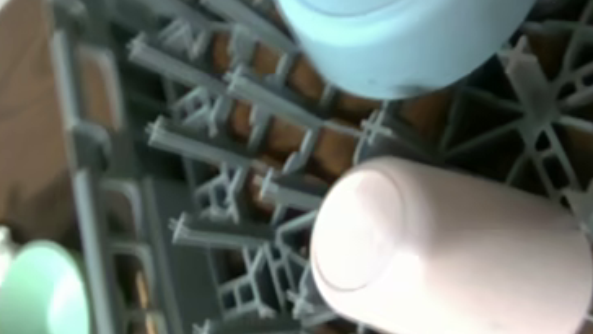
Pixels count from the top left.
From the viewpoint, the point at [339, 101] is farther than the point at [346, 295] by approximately fourteen centimetres.
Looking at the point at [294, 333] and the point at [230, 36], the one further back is the point at [230, 36].
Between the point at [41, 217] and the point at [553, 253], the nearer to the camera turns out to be the point at [553, 253].
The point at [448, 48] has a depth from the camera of twenty-two centimetres.
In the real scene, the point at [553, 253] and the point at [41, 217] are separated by forty-one centimetres, point to point.
